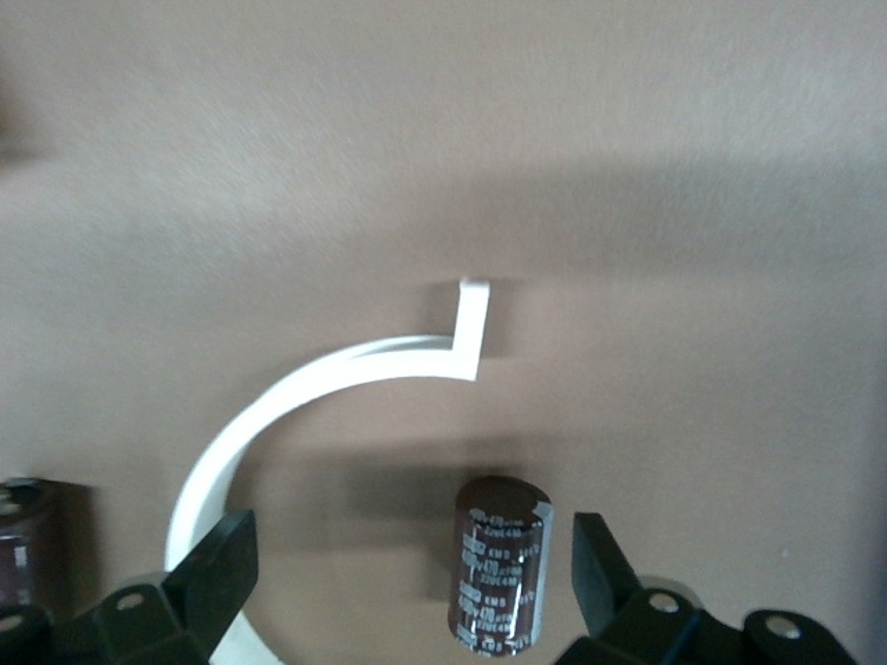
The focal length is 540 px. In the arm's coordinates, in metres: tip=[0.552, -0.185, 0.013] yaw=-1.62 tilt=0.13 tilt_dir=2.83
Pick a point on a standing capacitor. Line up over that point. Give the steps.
Standing capacitor: at (502, 575)
Where the gripper would land: (419, 509)
Error right in the picture ≈ 0.026 m
Error up in the picture ≈ -0.005 m
Picture right, in the arm's axes = (cos(yaw), sin(yaw)) = (cos(-1.62), sin(-1.62)) = (-0.049, -0.999)
Picture up, in the arm's axes = (-sin(yaw), cos(yaw)) = (0.999, -0.049)
Move = error right * picture right + error up * picture up = 0.026 * (-0.049, -0.999) + (-0.005) * (0.999, -0.049) = (-0.006, -0.026) m
Goal = tip + move = (0.552, -0.185) + (-0.006, -0.026) = (0.546, -0.211) m
Distance to move = sqrt((-0.006)^2 + (-0.026)^2) = 0.027 m
Lined up before the move (within 0.02 m)? 0.027 >= 0.02, so no
